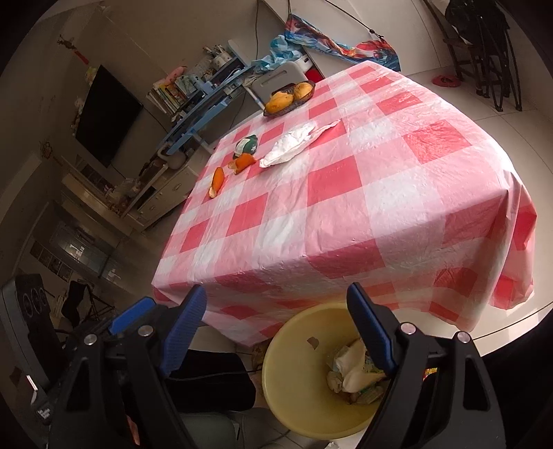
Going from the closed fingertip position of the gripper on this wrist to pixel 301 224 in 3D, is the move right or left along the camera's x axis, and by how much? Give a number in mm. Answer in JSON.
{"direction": "right", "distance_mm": 21}

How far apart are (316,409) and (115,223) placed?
13.721 feet

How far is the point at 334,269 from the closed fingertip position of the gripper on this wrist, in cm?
6.6

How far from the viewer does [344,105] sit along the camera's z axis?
28.7 centimetres

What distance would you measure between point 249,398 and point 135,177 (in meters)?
2.682

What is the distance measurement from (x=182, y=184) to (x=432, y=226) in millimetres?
1858

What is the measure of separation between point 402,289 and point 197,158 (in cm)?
171.1

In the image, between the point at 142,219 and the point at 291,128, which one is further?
the point at 142,219

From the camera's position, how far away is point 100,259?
332.8cm

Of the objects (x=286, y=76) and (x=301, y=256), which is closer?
(x=301, y=256)

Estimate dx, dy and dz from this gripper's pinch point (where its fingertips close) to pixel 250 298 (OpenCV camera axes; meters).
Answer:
(-0.037, 0.054, 0.148)

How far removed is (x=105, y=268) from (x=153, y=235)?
252.5cm

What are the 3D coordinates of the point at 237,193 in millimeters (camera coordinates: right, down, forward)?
(-59, -58, 315)

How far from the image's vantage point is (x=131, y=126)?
5.247 feet

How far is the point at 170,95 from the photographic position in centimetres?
122.8

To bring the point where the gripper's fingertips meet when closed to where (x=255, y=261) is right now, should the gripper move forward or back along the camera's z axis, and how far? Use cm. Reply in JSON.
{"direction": "forward", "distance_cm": 6.8}

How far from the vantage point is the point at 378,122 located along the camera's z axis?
0.681ft

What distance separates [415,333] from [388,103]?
278 mm

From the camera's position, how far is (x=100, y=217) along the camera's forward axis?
3.097m

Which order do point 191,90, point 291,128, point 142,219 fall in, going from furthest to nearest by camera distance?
point 142,219 > point 191,90 > point 291,128

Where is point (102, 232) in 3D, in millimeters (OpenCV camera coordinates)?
(-3672, 21, 3365)

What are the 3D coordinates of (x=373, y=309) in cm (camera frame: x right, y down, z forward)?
(4.3, 3.4, 8.2)

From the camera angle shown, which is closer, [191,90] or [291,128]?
[291,128]

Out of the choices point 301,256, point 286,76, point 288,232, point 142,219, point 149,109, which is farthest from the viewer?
point 142,219

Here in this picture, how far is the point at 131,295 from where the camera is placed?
167.8 cm

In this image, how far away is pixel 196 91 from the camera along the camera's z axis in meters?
1.275

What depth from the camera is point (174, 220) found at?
1.866 m
